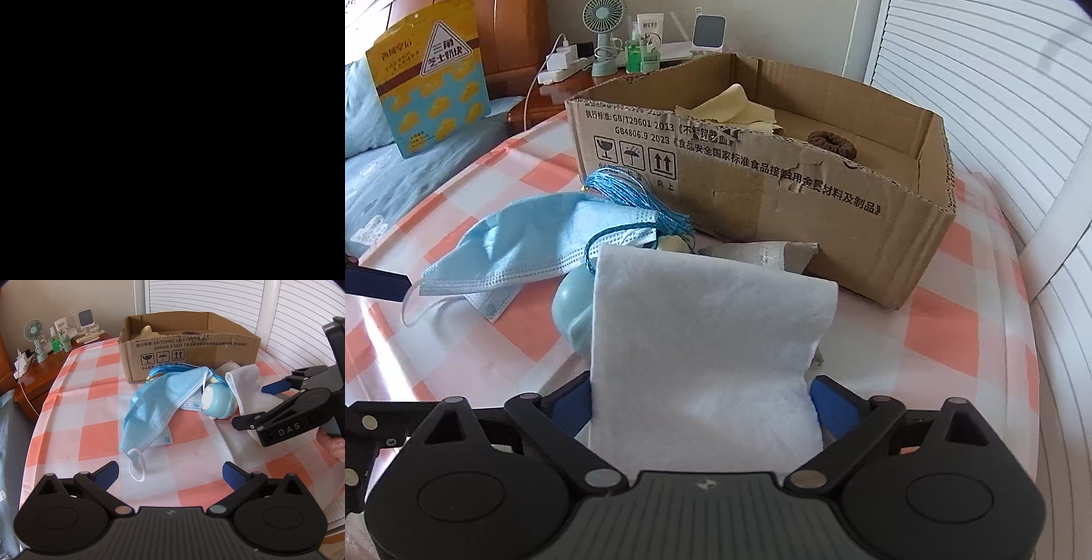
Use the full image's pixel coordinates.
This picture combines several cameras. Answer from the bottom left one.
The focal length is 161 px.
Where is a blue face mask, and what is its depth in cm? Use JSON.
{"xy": [160, 401], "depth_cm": 20.1}
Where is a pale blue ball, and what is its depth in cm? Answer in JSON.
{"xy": [218, 403], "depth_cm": 17.9}
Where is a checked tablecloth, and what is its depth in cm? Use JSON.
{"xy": [86, 418], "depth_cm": 21.5}
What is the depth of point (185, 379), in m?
0.210
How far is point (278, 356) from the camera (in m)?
0.384
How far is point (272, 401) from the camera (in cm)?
21.0
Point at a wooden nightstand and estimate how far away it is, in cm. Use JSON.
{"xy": [43, 366], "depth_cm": 47.0}
